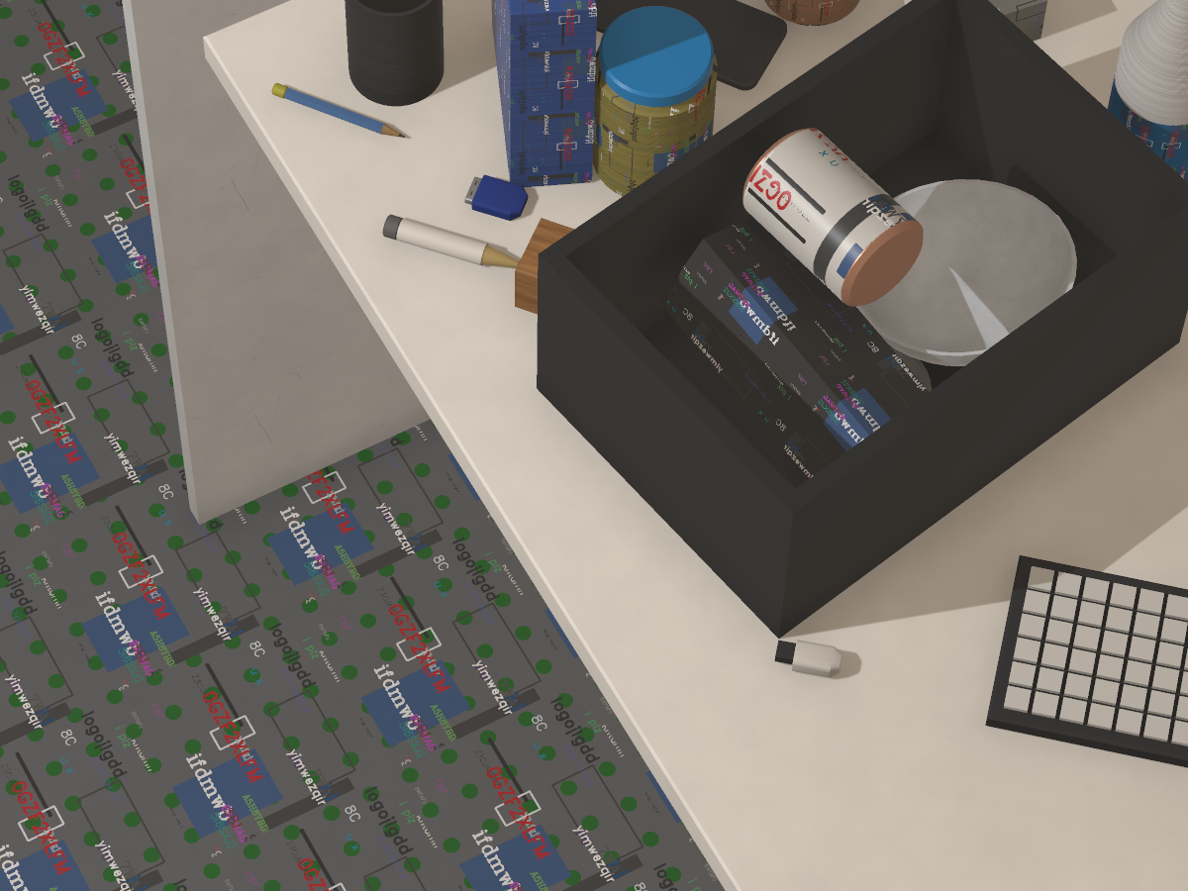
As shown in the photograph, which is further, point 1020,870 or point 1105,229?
point 1105,229

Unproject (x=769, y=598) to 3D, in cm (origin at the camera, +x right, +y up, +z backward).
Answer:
(11.9, -10.3, -275.1)

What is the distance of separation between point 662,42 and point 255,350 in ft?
2.895

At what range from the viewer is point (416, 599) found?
3816mm

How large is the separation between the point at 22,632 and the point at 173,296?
0.438m

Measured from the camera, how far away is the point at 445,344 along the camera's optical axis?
114.15 inches

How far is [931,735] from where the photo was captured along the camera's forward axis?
9.002 feet

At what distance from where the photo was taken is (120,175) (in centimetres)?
406.1

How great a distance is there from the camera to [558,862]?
3.678m

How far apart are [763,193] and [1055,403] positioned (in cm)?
25.6

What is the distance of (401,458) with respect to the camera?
12.782ft

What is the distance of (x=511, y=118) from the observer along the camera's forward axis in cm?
289.5

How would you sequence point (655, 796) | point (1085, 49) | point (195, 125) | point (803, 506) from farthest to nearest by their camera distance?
point (655, 796) > point (195, 125) > point (1085, 49) > point (803, 506)

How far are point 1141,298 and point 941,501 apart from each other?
195mm

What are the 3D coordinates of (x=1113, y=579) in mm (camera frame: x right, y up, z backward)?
(356, -92, -2792)

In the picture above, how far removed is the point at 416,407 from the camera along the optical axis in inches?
153.07

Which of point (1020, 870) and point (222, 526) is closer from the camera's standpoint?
point (1020, 870)
